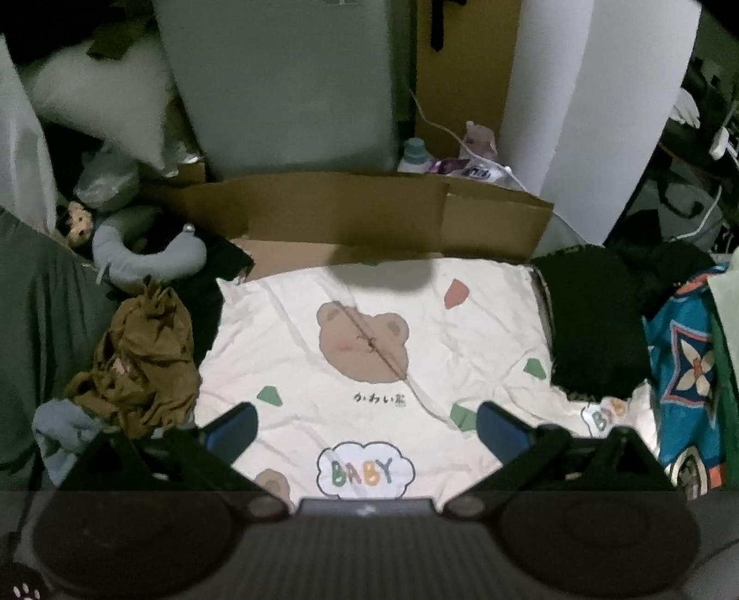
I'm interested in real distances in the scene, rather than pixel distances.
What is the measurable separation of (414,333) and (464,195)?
0.292 metres

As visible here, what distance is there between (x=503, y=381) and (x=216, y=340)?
0.574 m

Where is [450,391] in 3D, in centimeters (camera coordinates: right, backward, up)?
(14.7, -61.2, -13.5)

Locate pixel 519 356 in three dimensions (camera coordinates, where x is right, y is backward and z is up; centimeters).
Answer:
(29.8, -63.6, -7.7)

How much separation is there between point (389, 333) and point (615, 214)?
1.946ft

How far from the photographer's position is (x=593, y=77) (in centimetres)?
36.4

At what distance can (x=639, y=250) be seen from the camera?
2.097ft

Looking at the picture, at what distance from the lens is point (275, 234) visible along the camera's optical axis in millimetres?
812

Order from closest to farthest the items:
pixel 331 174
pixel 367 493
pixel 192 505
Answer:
pixel 192 505 < pixel 367 493 < pixel 331 174

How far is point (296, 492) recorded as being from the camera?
0.527m

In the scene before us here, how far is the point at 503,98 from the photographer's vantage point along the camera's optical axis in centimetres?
66.5

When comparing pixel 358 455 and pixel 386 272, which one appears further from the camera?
pixel 386 272

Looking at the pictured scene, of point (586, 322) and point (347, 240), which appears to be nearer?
point (586, 322)

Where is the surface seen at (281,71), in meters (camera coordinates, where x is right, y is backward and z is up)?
(-0.160, -0.486, 0.445)

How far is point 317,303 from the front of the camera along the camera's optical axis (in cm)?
71.1

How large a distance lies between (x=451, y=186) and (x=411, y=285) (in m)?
0.227

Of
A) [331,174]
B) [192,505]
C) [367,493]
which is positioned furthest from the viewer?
[331,174]

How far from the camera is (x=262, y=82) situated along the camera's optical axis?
50.5 centimetres

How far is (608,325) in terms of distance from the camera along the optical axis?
586 mm

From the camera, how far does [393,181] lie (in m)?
0.630

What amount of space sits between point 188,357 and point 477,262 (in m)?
0.651

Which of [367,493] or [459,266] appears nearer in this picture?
[367,493]

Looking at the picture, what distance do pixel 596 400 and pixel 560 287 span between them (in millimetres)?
245
